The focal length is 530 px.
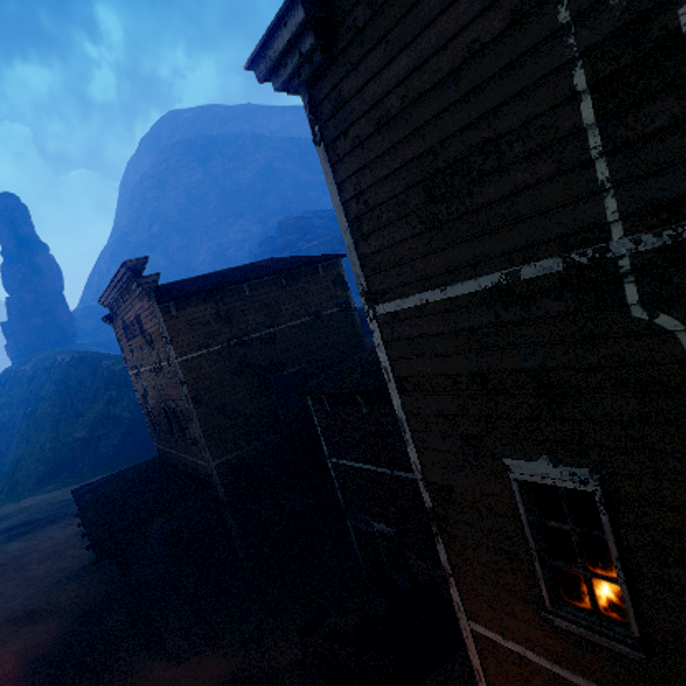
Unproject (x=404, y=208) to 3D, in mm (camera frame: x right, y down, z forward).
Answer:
(599, -1295, 5173)

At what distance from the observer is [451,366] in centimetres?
528

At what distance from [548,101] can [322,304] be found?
1863 cm

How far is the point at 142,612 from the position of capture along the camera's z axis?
18190 millimetres

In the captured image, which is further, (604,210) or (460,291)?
(460,291)

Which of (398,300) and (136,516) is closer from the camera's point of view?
(398,300)

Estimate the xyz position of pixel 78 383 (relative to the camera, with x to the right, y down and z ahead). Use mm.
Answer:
(-32931, 5140, 65577)

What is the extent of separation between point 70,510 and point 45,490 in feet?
46.3

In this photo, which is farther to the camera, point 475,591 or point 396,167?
point 475,591

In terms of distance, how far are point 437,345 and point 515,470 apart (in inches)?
55.7

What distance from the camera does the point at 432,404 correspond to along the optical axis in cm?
569

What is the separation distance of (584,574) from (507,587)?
44.4 inches

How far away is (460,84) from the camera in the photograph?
423cm

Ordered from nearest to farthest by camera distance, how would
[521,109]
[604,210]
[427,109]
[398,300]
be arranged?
[604,210], [521,109], [427,109], [398,300]

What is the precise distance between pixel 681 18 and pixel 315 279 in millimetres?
19451

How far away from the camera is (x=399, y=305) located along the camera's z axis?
566cm

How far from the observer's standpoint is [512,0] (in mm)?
3699

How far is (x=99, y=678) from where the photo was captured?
16.7m

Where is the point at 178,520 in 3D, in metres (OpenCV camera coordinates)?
(-8.54, 9.27, 27.16)

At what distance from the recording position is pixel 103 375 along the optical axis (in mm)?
63637

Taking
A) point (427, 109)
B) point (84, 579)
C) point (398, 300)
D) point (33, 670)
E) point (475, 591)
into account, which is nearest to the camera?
point (427, 109)

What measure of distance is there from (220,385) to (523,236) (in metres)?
16.8

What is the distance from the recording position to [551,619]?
5.15 meters
